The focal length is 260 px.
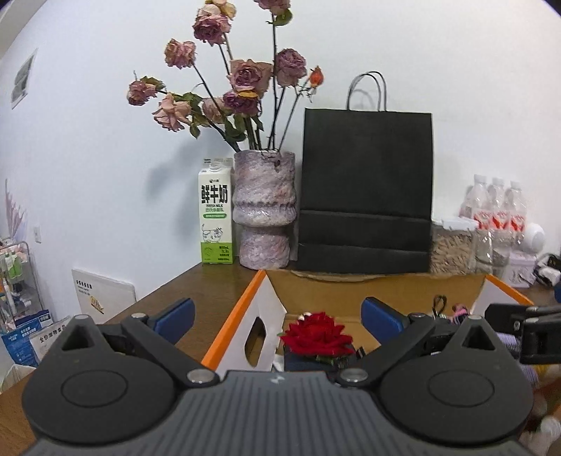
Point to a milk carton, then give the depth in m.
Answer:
(216, 213), 0.554 m

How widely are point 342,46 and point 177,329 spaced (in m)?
0.66

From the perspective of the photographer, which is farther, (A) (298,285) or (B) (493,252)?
(B) (493,252)

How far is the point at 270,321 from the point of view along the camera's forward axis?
0.28 metres

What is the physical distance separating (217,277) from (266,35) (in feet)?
1.98

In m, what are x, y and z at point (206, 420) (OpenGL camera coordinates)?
(-0.015, -0.038, -0.042)

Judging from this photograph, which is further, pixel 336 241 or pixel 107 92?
pixel 107 92

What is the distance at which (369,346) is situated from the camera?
276 mm

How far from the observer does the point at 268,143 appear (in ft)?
1.62

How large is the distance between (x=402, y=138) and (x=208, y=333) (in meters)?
0.45

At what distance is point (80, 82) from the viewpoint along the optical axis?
70.0cm

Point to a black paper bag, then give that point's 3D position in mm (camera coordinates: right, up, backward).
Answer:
[366,189], at (161, 84, -461)

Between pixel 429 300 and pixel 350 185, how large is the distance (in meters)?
0.25

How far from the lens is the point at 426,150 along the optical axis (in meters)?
0.41

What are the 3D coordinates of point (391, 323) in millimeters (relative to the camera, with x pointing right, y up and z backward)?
(50, -40, -104)

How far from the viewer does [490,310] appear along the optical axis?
12.4 cm

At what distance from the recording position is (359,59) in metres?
0.50

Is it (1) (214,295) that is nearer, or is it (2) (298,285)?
(2) (298,285)

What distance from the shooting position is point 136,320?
0.281ft
